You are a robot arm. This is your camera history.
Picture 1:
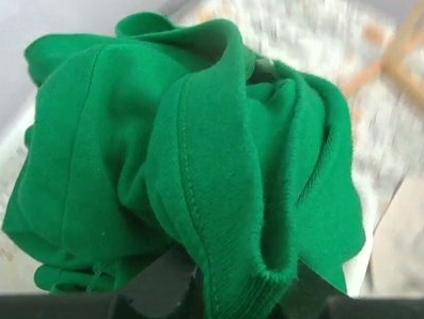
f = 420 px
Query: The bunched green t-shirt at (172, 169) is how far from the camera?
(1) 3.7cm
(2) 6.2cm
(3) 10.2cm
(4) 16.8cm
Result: (3) 10.2cm
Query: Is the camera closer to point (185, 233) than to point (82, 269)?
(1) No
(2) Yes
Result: (2) Yes
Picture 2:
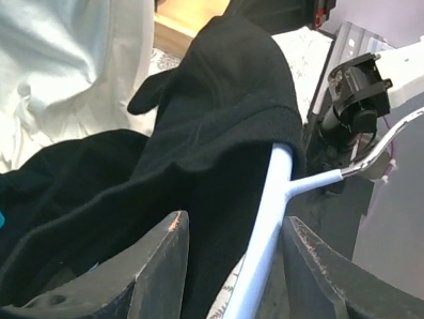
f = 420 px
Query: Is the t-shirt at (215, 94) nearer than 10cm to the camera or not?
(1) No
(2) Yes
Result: (1) No
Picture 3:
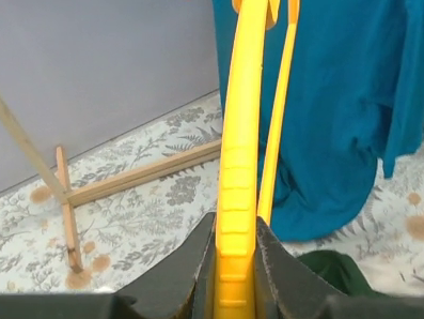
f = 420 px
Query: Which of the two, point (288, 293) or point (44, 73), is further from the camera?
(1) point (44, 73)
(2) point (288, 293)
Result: (1) point (44, 73)
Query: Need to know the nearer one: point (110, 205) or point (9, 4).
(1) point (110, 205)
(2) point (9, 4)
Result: (2) point (9, 4)
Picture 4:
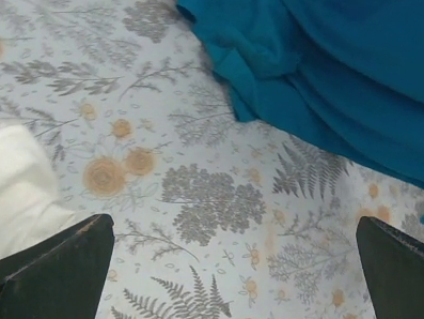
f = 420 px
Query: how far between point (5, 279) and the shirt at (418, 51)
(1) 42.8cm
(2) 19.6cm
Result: (1) 42.8cm
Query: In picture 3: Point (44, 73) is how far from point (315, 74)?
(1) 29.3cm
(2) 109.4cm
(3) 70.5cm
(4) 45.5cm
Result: (4) 45.5cm
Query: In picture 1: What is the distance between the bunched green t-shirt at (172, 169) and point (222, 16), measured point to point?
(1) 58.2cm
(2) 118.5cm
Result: (1) 58.2cm
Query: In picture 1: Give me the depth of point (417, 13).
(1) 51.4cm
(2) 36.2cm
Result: (1) 51.4cm
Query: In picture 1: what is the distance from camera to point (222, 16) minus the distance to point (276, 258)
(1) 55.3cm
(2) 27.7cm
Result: (1) 55.3cm
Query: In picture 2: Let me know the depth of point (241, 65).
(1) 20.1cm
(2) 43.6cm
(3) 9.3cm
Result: (1) 20.1cm
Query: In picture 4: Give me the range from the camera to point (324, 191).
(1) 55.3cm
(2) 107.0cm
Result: (1) 55.3cm
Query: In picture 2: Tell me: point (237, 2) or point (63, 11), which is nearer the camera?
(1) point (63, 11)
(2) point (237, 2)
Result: (2) point (237, 2)
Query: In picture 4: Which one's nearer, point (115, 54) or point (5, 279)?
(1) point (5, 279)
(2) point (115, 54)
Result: (1) point (5, 279)
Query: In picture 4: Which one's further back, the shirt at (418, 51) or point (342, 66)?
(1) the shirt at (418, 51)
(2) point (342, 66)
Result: (2) point (342, 66)
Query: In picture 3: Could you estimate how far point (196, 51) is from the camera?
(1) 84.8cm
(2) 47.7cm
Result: (1) 84.8cm
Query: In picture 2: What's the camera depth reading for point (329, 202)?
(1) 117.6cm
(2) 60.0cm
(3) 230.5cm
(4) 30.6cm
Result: (2) 60.0cm
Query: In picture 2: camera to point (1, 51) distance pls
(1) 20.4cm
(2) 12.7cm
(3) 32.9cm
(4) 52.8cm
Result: (4) 52.8cm
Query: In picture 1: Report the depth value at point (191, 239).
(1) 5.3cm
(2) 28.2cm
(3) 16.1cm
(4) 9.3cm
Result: (4) 9.3cm
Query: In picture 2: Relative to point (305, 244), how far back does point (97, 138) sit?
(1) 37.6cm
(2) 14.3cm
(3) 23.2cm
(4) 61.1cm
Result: (1) 37.6cm
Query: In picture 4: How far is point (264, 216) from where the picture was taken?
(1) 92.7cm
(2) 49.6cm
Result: (2) 49.6cm
